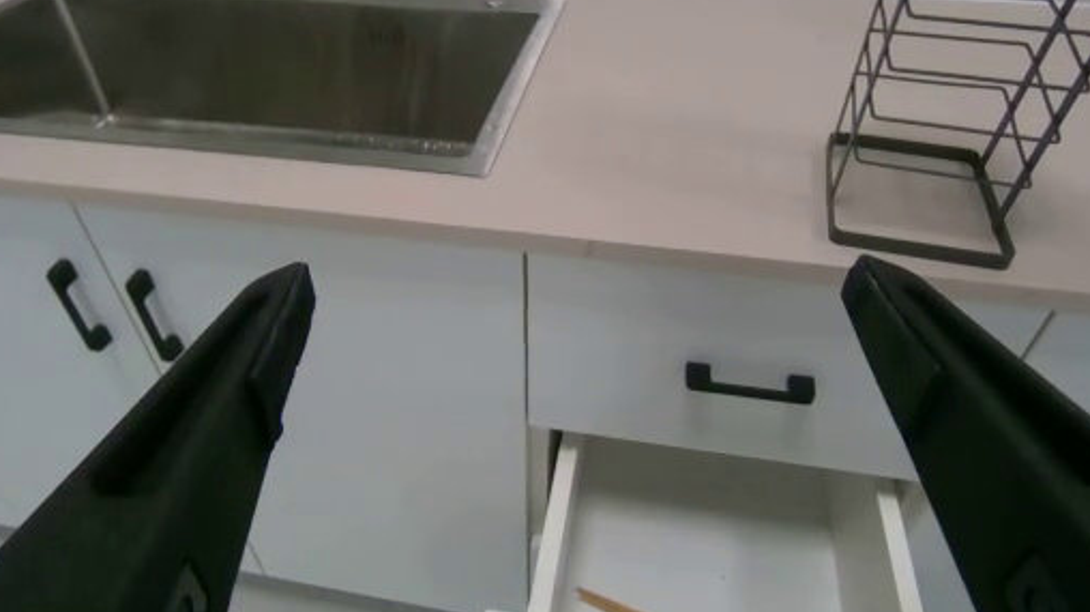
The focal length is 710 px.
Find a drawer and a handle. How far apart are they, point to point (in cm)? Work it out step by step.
Drawer: pixel (747, 546), depth ≈ 75.3 cm
Handle: pixel (801, 385), depth ≈ 55.1 cm
Difference in the image plane ≈ 19.0 cm
Depth difference = 75.3 - 55.1 = 20.2 cm
Distance = sqrt(difference in the image plane^2 + depth difference^2) = sqrt(19.0^2 + 20.2^2) = 27.7 cm
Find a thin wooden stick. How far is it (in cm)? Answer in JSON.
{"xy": [610, 606], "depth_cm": 70.7}
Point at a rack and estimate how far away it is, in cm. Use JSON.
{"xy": [1011, 48], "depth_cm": 76.9}
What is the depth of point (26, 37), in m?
0.873
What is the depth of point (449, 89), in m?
0.882
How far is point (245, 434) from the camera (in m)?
0.101
